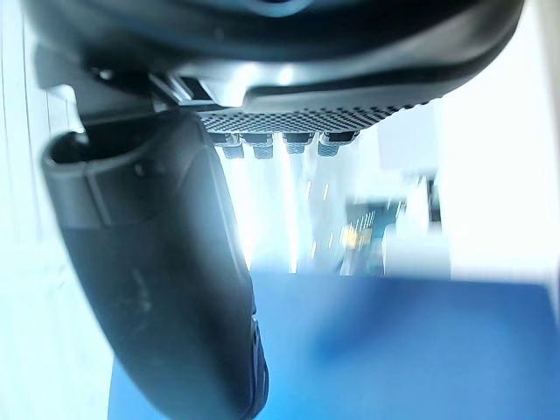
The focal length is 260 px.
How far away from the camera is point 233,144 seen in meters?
0.13

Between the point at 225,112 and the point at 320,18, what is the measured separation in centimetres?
3.7

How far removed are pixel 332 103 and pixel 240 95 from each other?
2.3cm

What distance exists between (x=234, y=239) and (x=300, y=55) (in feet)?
0.14

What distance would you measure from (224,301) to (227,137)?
74mm

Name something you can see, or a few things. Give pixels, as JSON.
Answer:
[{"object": "folder", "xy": [419, 351]}]

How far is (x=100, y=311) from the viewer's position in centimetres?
5.6

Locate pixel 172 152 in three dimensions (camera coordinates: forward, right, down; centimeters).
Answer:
(4.7, -2.0, -1.1)

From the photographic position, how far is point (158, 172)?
0.149 feet

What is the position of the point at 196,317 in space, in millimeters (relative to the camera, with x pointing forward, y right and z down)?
(59, -20, 24)

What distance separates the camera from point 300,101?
64 millimetres

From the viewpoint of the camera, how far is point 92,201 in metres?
0.04

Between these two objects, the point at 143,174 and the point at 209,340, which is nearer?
the point at 143,174

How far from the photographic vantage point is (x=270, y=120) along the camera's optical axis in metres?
0.08

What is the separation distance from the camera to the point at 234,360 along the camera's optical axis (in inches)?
2.90

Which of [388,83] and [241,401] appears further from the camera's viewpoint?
[241,401]

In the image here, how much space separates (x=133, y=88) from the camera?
0.05m
